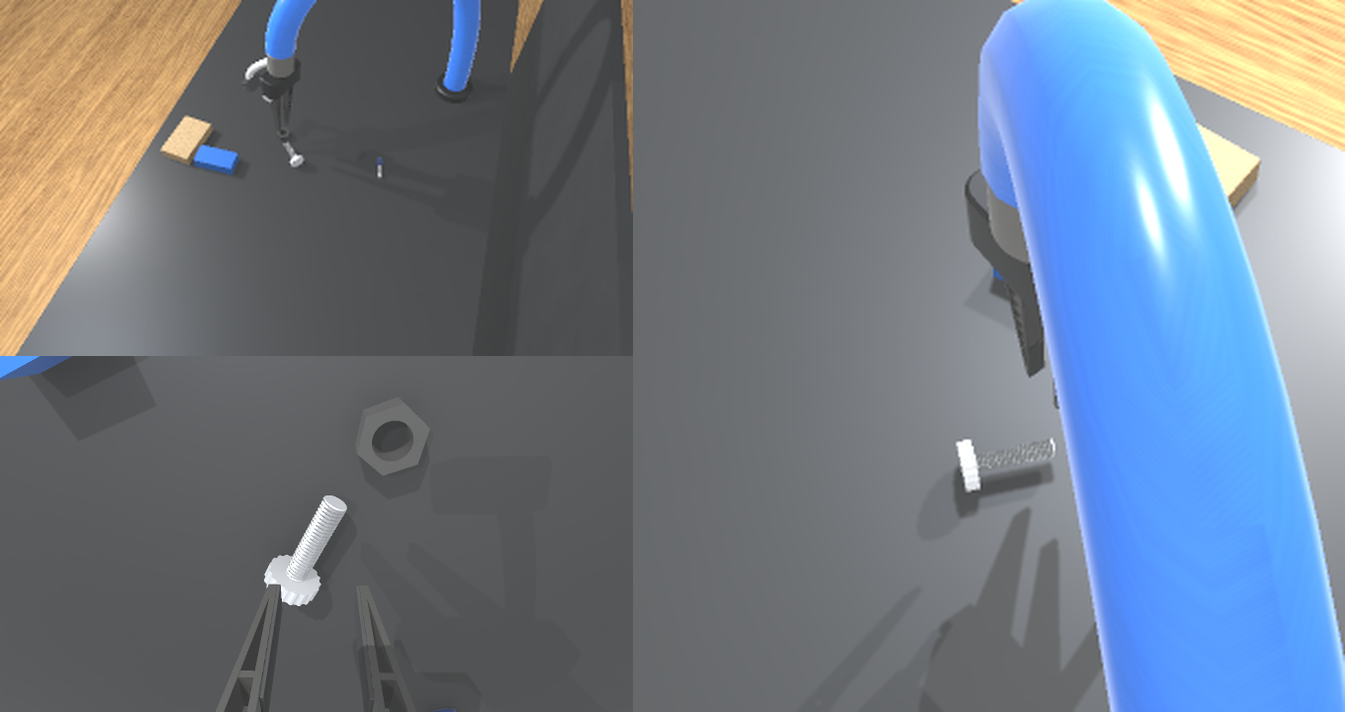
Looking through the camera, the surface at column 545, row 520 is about 16.3cm away.
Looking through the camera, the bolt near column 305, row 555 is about 15.7cm away.
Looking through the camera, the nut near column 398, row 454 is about 14.0cm away.
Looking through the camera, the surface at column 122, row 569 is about 19.3cm away.
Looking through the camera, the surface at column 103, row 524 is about 17.6cm away.
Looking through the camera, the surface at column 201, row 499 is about 16.5cm away.
